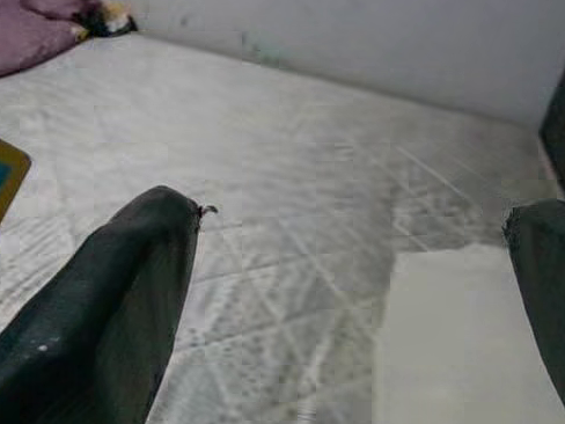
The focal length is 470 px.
Q: Looking at this photo, would you say the surface at (255, 338) is nearer to the camera than the surface at (325, 277)?
A: Yes.
Q: Looking at this photo, would you say the surface at (261, 119) is nearer to the camera than the surface at (559, 271)?
A: No.
Q: Looking at this photo, would you say the surface at (258, 289) is nearer to the camera than the surface at (188, 387)?
A: No.
